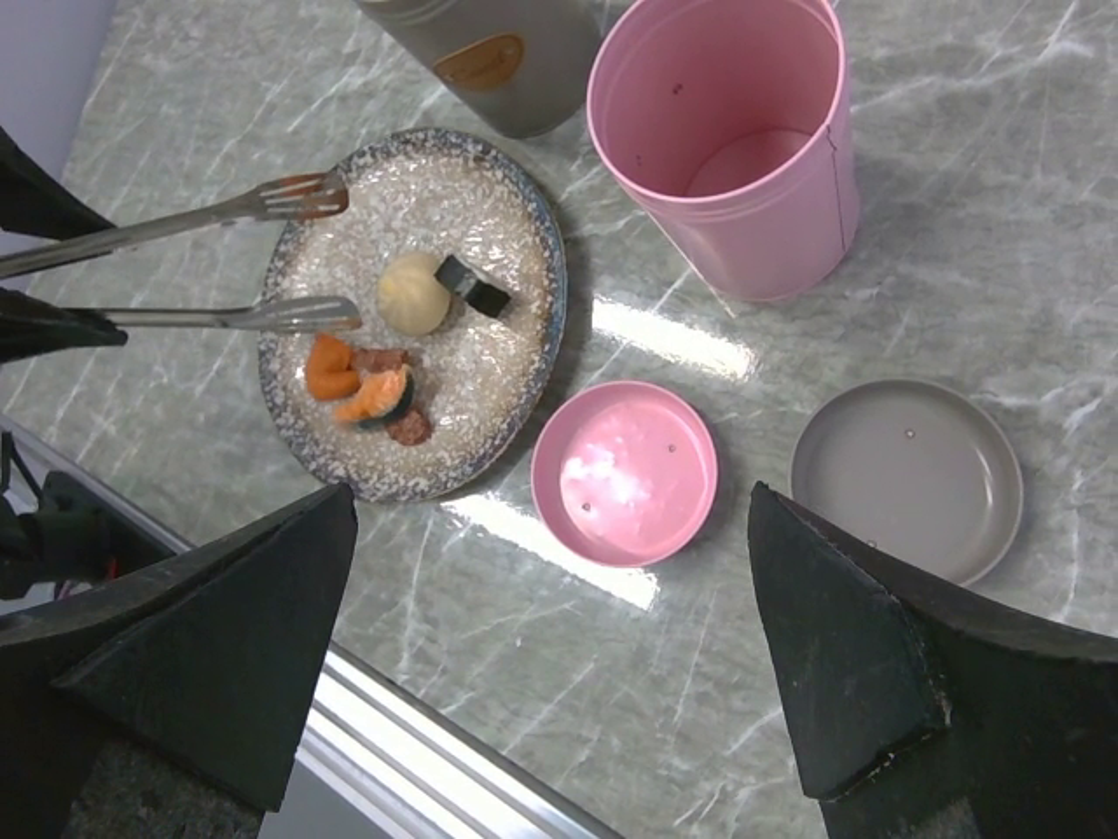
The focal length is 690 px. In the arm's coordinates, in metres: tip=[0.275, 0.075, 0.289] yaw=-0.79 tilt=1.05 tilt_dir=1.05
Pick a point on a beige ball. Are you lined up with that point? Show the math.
Beige ball: pixel (413, 305)
Going straight down, the gripper lands at: (764, 499)
Gap right in the image: about -0.220 m
Gap up in the image: about 0.129 m
Image right, in the arm's axes = (cos(yaw), sin(yaw)) = (cos(-0.79), sin(-0.79)) = (0.704, -0.710)
Image up, in the arm's axes = (-sin(yaw), cos(yaw)) = (0.710, 0.704)
Move = gap right * image right + gap up * image up = -0.220 * (0.704, -0.710) + 0.129 * (0.710, 0.704) = (-0.063, 0.247) m
New position = tip + move = (0.275, 0.075) + (-0.063, 0.247) = (0.212, 0.322) m
Length of the move = sqrt((-0.063)^2 + 0.247^2) = 0.255 m
Lined up (within 0.02 m)? 0.255 >= 0.02, so no
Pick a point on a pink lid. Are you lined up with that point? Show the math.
Pink lid: pixel (622, 462)
Going straight down, the gripper lands at: (764, 499)
Gap right in the image: about -0.084 m
Gap up in the image: about 0.023 m
Image right, in the arm's axes = (cos(yaw), sin(yaw)) = (cos(-0.79), sin(-0.79)) = (0.704, -0.710)
Image up, in the arm's axes = (-sin(yaw), cos(yaw)) = (0.710, 0.704)
Move = gap right * image right + gap up * image up = -0.084 * (0.704, -0.710) + 0.023 * (0.710, 0.704) = (-0.043, 0.076) m
New position = tip + move = (0.275, 0.075) + (-0.043, 0.076) = (0.232, 0.151) m
Length of the move = sqrt((-0.043)^2 + 0.076^2) = 0.087 m
Lined up (within 0.02 m)? 0.087 >= 0.02, so no
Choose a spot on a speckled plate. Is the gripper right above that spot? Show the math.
Speckled plate: pixel (437, 191)
Going straight down, the gripper lands at: (764, 499)
Gap right in the image: about -0.227 m
Gap up in the image: about 0.225 m
Image right, in the arm's axes = (cos(yaw), sin(yaw)) = (cos(-0.79), sin(-0.79)) = (0.704, -0.710)
Image up, in the arm's axes = (-sin(yaw), cos(yaw)) = (0.710, 0.704)
Move = gap right * image right + gap up * image up = -0.227 * (0.704, -0.710) + 0.225 * (0.710, 0.704) = (0.000, 0.320) m
New position = tip + move = (0.275, 0.075) + (0.000, 0.320) = (0.275, 0.395) m
Length of the move = sqrt(0.000^2 + 0.320^2) = 0.320 m
Lined up (within 0.02 m)? 0.320 >= 0.02, so no
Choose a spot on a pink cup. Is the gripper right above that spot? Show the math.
Pink cup: pixel (720, 97)
Going straight down, the gripper lands at: (764, 499)
Gap right in the image: about -0.007 m
Gap up in the image: about 0.218 m
Image right, in the arm's axes = (cos(yaw), sin(yaw)) = (cos(-0.79), sin(-0.79)) = (0.704, -0.710)
Image up, in the arm's axes = (-sin(yaw), cos(yaw)) = (0.710, 0.704)
Move = gap right * image right + gap up * image up = -0.007 * (0.704, -0.710) + 0.218 * (0.710, 0.704) = (0.150, 0.158) m
New position = tip + move = (0.275, 0.075) + (0.150, 0.158) = (0.425, 0.233) m
Length of the move = sqrt(0.150^2 + 0.158^2) = 0.218 m
Lined up (within 0.02 m)? 0.218 >= 0.02, so no
